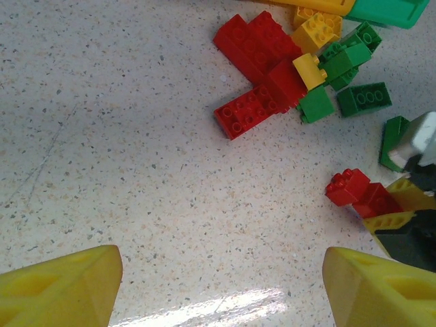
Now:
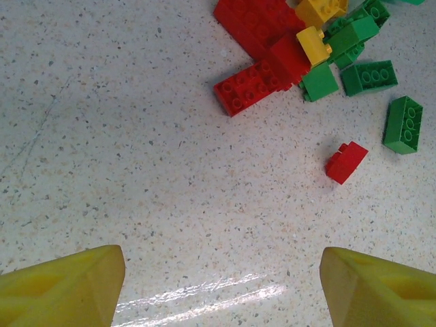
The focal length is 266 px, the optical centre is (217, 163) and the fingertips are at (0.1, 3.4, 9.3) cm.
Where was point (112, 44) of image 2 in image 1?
[116, 72]
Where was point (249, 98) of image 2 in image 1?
[248, 121]
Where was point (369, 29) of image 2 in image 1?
[362, 55]
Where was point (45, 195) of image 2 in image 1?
[51, 220]
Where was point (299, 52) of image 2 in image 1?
[295, 77]
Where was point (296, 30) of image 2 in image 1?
[293, 57]
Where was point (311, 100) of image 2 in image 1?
[309, 122]
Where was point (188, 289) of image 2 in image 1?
[190, 311]
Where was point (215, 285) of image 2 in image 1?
[217, 307]
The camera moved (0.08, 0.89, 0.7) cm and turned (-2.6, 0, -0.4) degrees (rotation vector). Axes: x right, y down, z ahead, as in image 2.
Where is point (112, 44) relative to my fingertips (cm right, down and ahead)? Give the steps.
Same point in image 1: (116, 72)
Lens distortion: small
Without the rotation = (116, 72) rotated by (2.6, 0, 0.4) degrees = (115, 58)
Disparity in y = 58 - 44 = 14 px
Pixels from centre = 58 - 163 = -105 px
Depth = (focal length · move down - pixels from centre · move ahead) / disparity = (266 · 0.89 - (-105) · 0.7) / 14 = (236.74 - (-73.5)) / 14 = 310.24 / 14 = 22.2 cm
Right of the camera ≈ -8.9 cm
Down from the camera ≈ -10.0 cm
Offset = (right, down, depth) - fingertips = (-8.9, -10.0, 22.2) - (0.1, 3.4, 9.3) = (-9.0, -13.4, 12.9) cm
Would closing now pinch that exact spot? no
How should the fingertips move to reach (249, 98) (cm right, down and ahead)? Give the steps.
Same point in image 1: (248, 121)
Lens distortion: small
Without the rotation = (248, 121) rotated by (2.6, 0, 0.4) degrees = (249, 109)
Disparity in y = 109 - 98 = 11 px
Pixels from centre = 109 - 163 = -54 px
Depth = (focal length · move down - pixels from centre · move ahead) / disparity = (266 · 0.89 - (-54) · 0.7) / 11 = (236.74 - (-37.8)) / 11 = 274.54 / 11 = 25.0 cm
Right of the camera = (x - centre x) · depth / focal length = (249 - 217) · 25.0 / 266 = 3.0 cm
Down from the camera = (y - centre y) · depth / focal length = (98 - 163) · 25.0 / 266 = -6.1 cm
Offset = (right, down, depth) - fingertips = (3.0, -6.1, 25.0) - (0.1, 3.4, 9.3) = (2.9, -9.5, 15.7) cm
Would closing now pinch that exact spot? no
